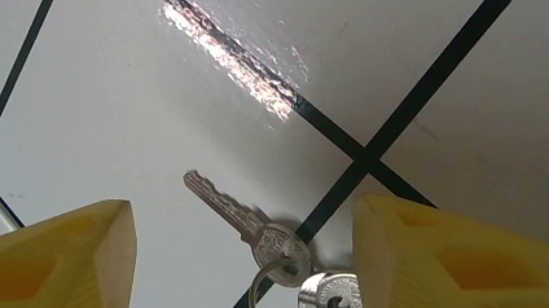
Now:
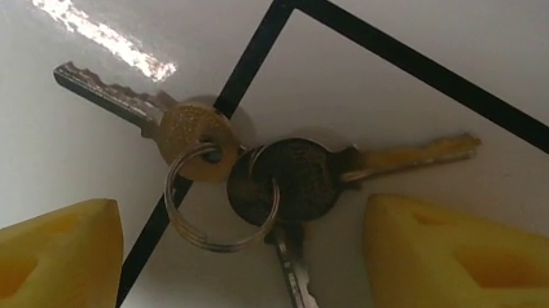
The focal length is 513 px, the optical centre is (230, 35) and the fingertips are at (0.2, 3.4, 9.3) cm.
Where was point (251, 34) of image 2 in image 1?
[333, 183]
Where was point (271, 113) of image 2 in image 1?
[338, 249]
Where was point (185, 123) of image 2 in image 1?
[273, 239]
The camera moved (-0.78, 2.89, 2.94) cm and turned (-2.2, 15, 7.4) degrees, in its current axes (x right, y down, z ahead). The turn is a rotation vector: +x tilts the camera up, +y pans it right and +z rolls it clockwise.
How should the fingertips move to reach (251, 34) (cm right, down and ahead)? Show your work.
In image 1: (333, 183)
Lens distortion: small
Corrected for the turn = (333, 183) rotated by (2.2, -15, -7.4) degrees = (214, 153)
Shift in y = 153 - 34 = 119 px
Pixels from centre = 153 - 35 = 118 px
Depth = (focal length · move down - pixels from centre · move ahead) / shift = (513 · 2.89 - 118 · 2.94) / 119 = (1482.57 - 346.92) / 119 = 1135.65 / 119 = 9.5 cm
Right of the camera = (x - centre x) · depth / focal length = (251 - 230) · 9.5 / 513 = 0.4 cm
Down from the camera = (y - centre y) · depth / focal length = (34 - 35) · 9.5 / 513 = 0.0 cm
From the fingertips = (right, down, depth) - fingertips = (0.4, 0.0, 9.5) - (0.2, 3.4, 9.3) = (0.2, -3.4, 0.2) cm
Between the fingers? no
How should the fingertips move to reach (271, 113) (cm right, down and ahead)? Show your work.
In image 1: (338, 249)
Lens distortion: small
Corrected for the turn = (338, 249) rotated by (2.2, -15, -7.4) degrees = (226, 214)
Shift in y = 214 - 113 = 101 px
Pixels from centre = 214 - 35 = 179 px
Depth = (focal length · move down - pixels from centre · move ahead) / shift = (513 · 2.89 - 179 · 2.94) / 101 = (1482.57 - 526.26) / 101 = 956.31 / 101 = 9.5 cm
Right of the camera = (x - centre x) · depth / focal length = (271 - 230) · 9.5 / 513 = 0.8 cm
Down from the camera = (y - centre y) · depth / focal length = (113 - 35) · 9.5 / 513 = 1.4 cm
From the fingertips = (right, down, depth) - fingertips = (0.8, 1.4, 9.5) - (0.2, 3.4, 9.3) = (0.6, -2.0, 0.2) cm
Between the fingers? maybe
